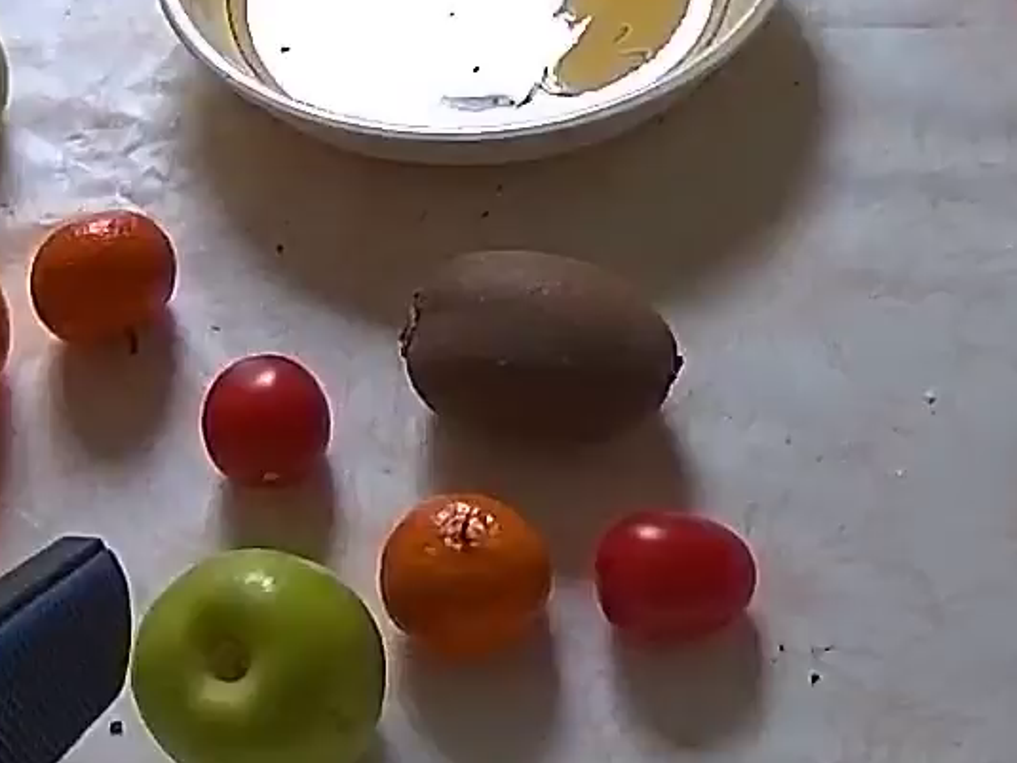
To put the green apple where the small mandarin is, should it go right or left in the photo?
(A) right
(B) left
A
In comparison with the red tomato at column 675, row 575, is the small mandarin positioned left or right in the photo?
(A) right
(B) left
B
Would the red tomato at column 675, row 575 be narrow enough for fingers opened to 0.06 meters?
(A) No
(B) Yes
B
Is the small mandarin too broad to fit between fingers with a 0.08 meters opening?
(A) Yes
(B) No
B
